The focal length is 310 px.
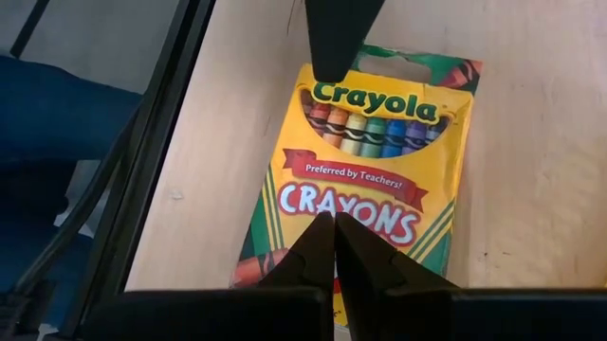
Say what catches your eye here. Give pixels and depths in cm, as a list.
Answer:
- crayon box (365, 180): 11.4 cm

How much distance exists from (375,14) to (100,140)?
0.525 m

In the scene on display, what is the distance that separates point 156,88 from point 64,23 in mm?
1677

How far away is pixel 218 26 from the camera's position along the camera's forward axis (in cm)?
15.6

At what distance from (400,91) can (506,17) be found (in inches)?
2.53

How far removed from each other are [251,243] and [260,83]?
0.238 feet

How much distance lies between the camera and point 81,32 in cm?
130.9

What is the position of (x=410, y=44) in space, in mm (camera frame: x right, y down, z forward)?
(46, -57, 138)

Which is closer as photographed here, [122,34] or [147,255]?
[147,255]

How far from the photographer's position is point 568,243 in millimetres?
105

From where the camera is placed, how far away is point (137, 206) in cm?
13.0

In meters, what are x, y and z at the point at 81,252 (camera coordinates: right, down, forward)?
(-0.093, 0.033, 0.124)

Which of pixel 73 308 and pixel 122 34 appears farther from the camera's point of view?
pixel 122 34

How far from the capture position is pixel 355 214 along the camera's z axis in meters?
0.112

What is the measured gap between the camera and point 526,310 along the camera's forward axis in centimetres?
3.6

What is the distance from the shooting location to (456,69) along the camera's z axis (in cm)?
12.6

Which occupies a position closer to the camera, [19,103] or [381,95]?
[381,95]

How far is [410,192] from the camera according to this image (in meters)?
0.112
